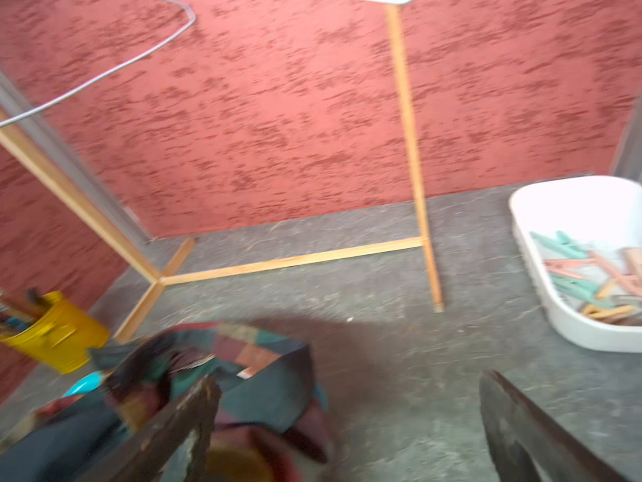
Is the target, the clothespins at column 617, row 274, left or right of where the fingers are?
Pretty sure it's right.
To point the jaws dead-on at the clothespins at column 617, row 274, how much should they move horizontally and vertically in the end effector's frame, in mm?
Aligning the claw with the clothespins at column 617, row 274 in the tool frame takes 352 millimeters to the right and 111 millimeters down.
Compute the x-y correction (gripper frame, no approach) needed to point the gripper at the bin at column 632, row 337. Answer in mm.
In the gripper's frame, pointing the fingers straight at the bin at column 632, row 337 calls for a shift of 287 millimeters to the right and 119 millimeters down.
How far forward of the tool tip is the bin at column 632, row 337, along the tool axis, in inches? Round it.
It's 6 inches.
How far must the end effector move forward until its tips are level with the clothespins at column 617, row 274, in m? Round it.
0.23 meters in the pointing direction.
